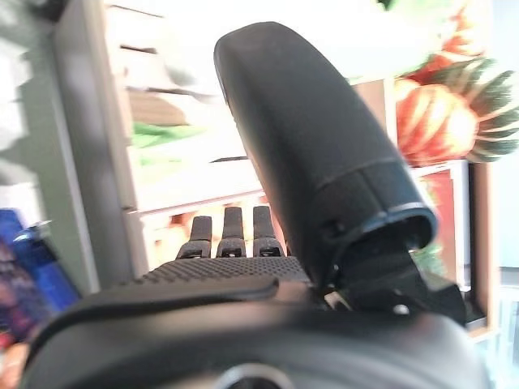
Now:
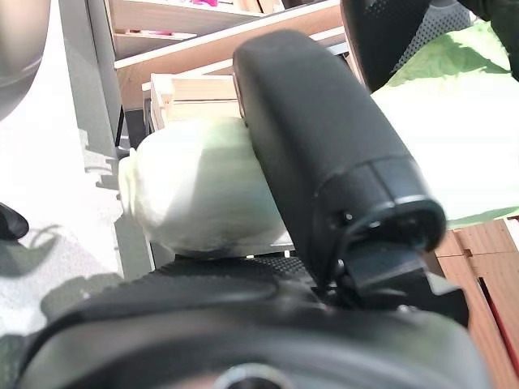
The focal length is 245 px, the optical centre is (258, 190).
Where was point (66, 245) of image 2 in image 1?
out of view
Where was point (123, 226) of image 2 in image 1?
[34, 94]
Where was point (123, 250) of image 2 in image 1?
[32, 122]
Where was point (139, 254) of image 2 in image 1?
[53, 131]
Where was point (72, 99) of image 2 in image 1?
out of view
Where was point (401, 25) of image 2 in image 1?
out of view
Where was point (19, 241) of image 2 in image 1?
out of view
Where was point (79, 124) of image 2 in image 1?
out of view
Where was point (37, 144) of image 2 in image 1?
out of view
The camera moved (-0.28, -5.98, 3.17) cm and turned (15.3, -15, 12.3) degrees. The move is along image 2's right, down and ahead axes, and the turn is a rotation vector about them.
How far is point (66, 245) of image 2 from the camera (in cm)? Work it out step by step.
Match in image 1: out of view, so can't triangulate
Depth by eye ≈ 61.6 cm
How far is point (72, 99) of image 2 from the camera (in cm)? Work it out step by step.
Match in image 1: out of view, so can't triangulate
Depth by eye ≈ 73.4 cm
